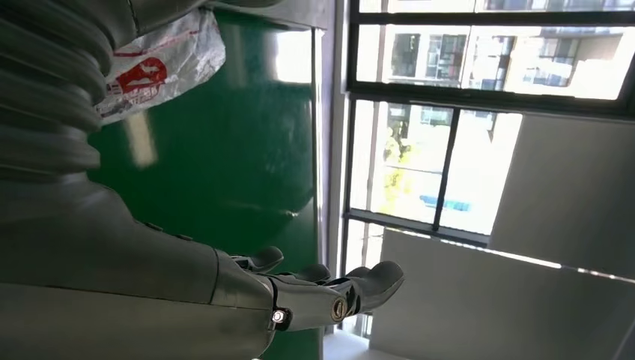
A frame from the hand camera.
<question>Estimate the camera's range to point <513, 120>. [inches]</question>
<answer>~75.7 inches</answer>
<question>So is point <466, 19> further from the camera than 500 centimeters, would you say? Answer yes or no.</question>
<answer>No</answer>
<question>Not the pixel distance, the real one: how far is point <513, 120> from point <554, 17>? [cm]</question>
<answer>~55.8 centimeters</answer>
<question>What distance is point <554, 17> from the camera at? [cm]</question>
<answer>~170.3 centimeters</answer>
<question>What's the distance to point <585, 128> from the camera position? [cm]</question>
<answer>~170.8 centimeters</answer>
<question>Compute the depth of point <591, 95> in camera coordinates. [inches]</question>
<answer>~68.7 inches</answer>
